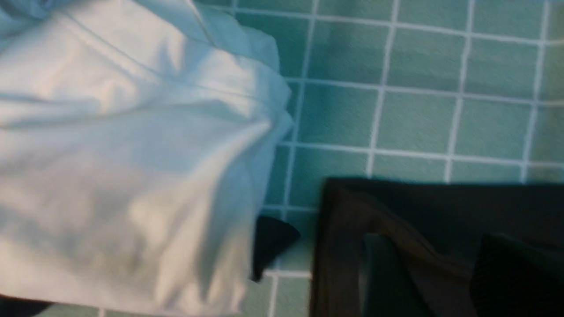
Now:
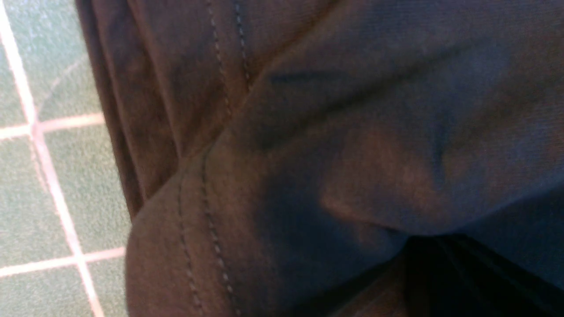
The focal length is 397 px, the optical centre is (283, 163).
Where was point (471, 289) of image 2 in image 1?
on the gripper
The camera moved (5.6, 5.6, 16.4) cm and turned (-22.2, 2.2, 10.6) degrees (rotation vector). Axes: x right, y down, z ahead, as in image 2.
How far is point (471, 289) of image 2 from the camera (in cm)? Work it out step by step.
Match in image 1: it moves with the camera, so can't triangulate
Depth ≈ 8.2 cm
